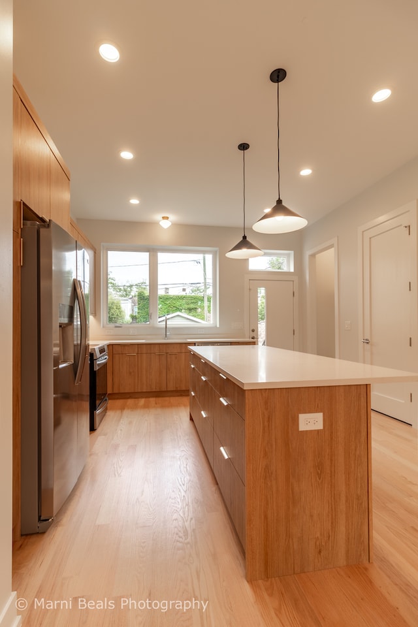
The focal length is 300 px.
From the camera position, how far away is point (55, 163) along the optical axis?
87.7 inches

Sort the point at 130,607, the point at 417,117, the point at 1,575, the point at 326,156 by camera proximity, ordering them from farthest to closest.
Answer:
the point at 326,156 → the point at 417,117 → the point at 130,607 → the point at 1,575

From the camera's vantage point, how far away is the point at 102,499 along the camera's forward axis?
200 cm

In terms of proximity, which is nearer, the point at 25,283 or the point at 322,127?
the point at 25,283

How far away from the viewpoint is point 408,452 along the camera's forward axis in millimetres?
2641

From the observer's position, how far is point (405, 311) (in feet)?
11.2

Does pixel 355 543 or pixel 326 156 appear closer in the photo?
pixel 355 543

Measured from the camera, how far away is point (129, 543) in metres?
1.60

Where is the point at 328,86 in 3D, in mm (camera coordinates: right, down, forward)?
(883, -1682, 2260)

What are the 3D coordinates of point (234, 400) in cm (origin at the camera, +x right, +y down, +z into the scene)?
(13, 45, 158)

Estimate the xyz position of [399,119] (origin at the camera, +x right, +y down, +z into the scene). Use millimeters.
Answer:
(1653, -1688, 2648)

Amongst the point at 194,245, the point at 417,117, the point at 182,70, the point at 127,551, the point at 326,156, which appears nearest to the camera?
the point at 127,551

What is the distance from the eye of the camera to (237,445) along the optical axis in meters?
1.50

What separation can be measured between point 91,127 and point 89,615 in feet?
10.8

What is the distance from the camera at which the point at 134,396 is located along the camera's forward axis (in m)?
4.75

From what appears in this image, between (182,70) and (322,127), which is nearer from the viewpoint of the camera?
(182,70)

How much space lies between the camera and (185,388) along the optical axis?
4.73 meters

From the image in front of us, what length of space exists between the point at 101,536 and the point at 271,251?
5.09m

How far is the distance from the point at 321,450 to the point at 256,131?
2.70 m

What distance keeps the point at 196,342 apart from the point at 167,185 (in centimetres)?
234

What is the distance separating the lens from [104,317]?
5293 millimetres

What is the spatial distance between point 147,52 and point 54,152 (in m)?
0.92

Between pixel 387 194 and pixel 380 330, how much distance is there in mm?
1649
